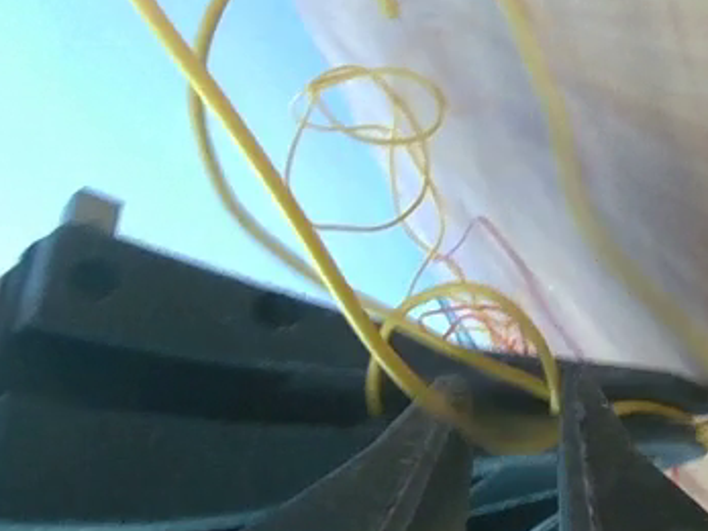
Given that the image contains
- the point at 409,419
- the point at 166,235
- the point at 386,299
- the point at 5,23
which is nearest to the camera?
the point at 409,419

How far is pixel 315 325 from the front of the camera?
170 mm

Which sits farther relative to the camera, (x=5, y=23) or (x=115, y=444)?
(x=5, y=23)

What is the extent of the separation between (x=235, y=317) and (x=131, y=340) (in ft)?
0.059

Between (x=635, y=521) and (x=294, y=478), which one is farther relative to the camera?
(x=294, y=478)

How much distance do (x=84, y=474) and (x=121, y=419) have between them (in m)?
0.010

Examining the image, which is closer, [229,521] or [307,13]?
[229,521]

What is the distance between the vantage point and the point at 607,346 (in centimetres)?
22.6

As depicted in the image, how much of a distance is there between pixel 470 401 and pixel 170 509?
0.053m

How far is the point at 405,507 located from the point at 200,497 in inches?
2.80

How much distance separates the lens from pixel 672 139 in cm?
11.4

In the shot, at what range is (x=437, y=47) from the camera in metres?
0.242

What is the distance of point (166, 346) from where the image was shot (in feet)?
0.542

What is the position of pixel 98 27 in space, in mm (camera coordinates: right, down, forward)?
(-193, -186, 746)

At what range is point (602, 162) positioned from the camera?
150mm

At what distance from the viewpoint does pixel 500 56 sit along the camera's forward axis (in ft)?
0.590

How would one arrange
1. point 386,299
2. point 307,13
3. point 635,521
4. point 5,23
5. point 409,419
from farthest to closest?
point 386,299
point 5,23
point 307,13
point 409,419
point 635,521

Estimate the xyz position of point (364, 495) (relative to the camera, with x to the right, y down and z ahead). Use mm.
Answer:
(1, 24, 92)

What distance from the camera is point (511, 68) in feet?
0.583

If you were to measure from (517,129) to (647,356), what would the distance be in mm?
60

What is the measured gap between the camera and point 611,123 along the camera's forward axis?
0.444 feet

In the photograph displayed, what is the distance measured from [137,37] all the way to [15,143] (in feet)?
0.430

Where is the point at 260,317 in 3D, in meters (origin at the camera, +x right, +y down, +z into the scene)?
(-0.017, 0.010, 0.173)
